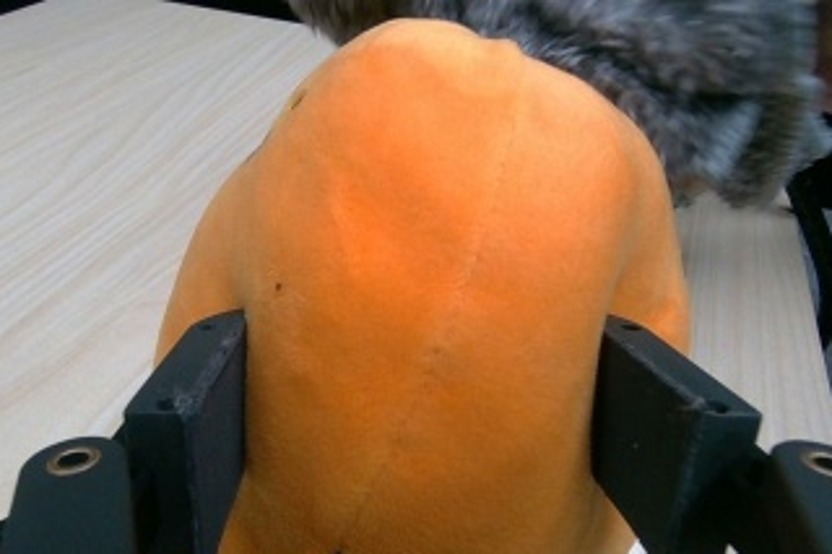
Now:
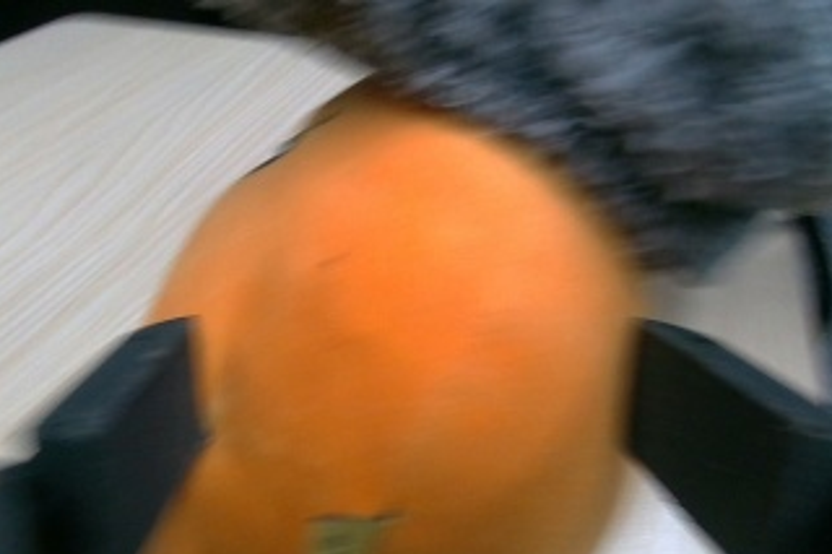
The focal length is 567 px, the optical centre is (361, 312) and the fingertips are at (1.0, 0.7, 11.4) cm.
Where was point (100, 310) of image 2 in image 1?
[126, 268]
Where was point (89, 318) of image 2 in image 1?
[116, 275]
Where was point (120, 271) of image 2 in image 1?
[146, 232]
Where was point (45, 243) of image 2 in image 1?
[70, 201]
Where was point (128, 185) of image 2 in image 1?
[151, 151]
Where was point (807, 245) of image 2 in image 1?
[802, 234]
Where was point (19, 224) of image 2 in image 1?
[43, 183]
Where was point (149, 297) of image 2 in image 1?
[174, 264]
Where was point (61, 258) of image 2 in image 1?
[86, 217]
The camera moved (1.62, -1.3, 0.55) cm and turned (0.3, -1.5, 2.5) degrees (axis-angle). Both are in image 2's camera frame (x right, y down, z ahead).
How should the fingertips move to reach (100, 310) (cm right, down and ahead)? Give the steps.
Same point in image 1: (126, 268)
Lens distortion: small
With the camera's turn undone = (126, 268) rotated by (-0.3, 1.5, -2.5) degrees = (142, 281)
Parallax in x = 142 - 100 = 42 px
Pixels from centre = 142 - 361 = -219 px
Depth = (focal length × move right - pixels from centre × move ahead) / parallax = (567 × 1.62 - (-219) × 0.55) / 42 = (918.54 - (-120.45)) / 42 = 1038.99 / 42 = 24.7 cm
Right of the camera = (x - centre x) × depth / focal length = (100 - 361) × 24.7 / 567 = -11.4 cm
Down from the camera = (y - centre y) × depth / focal length = (310 - 312) × 24.7 / 567 = -0.1 cm
From the fingertips = (right, down, depth) - fingertips = (-11.4, -0.1, 24.7) - (1.0, 0.7, 11.4) = (-12.4, -0.8, 13.3) cm
Would the fingertips close on that exact spot? no
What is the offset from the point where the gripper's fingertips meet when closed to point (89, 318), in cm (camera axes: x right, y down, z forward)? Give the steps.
Same point in image 1: (116, 275)
Lens distortion: small
With the camera's turn undone = (116, 275) rotated by (-0.3, 1.5, -2.5) degrees = (132, 289)
Parallax in x = 132 - 89 = 43 px
Pixels from centre = 132 - 361 = -229 px
Depth = (focal length × move right - pixels from centre × move ahead) / parallax = (567 × 1.62 - (-229) × 0.55) / 43 = (918.54 - (-125.95)) / 43 = 1044.49 / 43 = 24.3 cm
Right of the camera = (x - centre x) × depth / focal length = (89 - 361) × 24.3 / 567 = -11.7 cm
Down from the camera = (y - centre y) × depth / focal length = (318 - 312) × 24.3 / 567 = 0.3 cm
From the fingertips = (right, down, depth) - fingertips = (-11.7, 0.3, 24.3) - (1.0, 0.7, 11.4) = (-12.7, -0.4, 12.9) cm
Would the fingertips close on that exact spot? no
